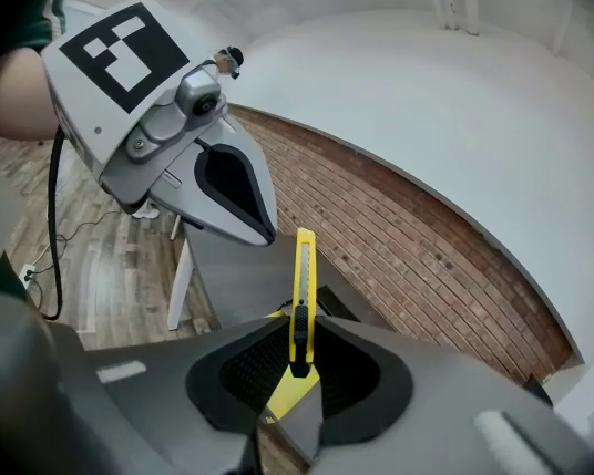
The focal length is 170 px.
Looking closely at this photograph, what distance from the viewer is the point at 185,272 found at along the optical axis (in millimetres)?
645

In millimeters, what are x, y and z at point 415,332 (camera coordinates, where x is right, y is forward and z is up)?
(642, 729, -527)

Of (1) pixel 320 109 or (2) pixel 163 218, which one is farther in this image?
(2) pixel 163 218

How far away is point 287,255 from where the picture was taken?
2.747 ft

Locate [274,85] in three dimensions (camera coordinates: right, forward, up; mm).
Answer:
(-270, 1485, 1689)

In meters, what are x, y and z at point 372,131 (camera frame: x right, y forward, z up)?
(0.445, 0.840, 0.632)

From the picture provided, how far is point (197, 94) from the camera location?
0.075m

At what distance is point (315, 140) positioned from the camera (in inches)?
49.63

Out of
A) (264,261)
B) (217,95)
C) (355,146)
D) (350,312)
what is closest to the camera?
(217,95)

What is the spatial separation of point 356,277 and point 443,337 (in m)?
0.608

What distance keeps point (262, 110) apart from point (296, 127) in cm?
55.2

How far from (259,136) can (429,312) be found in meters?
2.204

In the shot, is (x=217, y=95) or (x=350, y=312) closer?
(x=217, y=95)

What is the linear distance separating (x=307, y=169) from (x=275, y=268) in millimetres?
918

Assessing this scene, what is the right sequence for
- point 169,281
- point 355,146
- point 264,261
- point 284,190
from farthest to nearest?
point 284,190
point 169,281
point 355,146
point 264,261

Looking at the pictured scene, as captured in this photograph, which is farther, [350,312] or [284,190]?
[284,190]

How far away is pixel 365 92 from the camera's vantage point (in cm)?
85.9

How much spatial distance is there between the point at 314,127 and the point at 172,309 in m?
1.486

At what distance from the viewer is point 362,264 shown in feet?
3.173

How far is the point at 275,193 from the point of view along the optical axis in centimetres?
148.2

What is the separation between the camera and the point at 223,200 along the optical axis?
11.8cm

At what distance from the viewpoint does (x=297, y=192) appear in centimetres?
132.7

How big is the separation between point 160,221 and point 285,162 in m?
1.393
